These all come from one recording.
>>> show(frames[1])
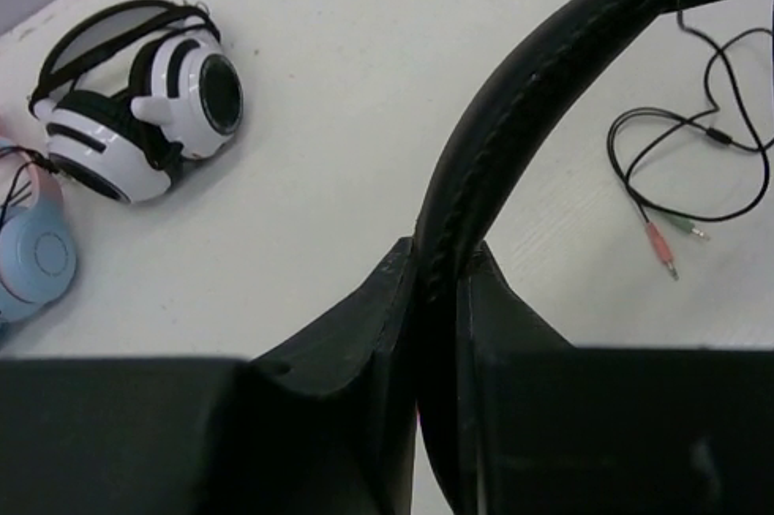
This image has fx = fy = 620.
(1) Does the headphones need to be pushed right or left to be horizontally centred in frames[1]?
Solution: right
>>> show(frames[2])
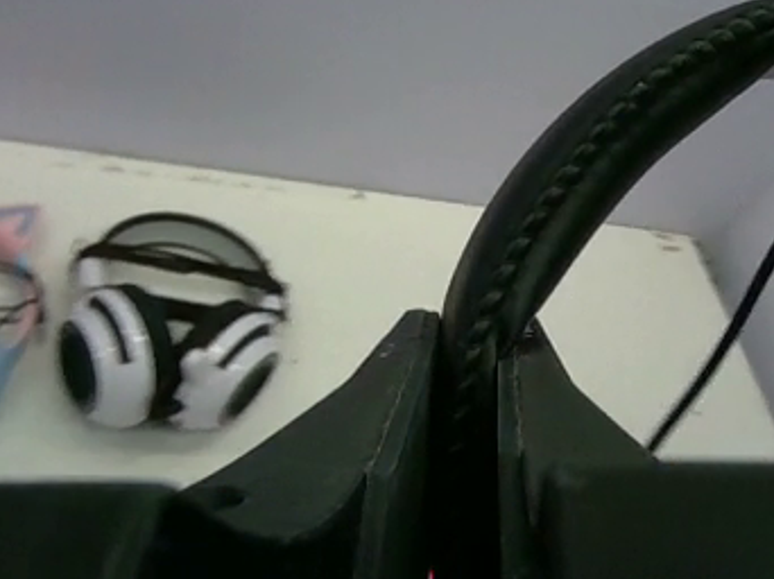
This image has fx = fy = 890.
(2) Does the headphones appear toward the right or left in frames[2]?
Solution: left
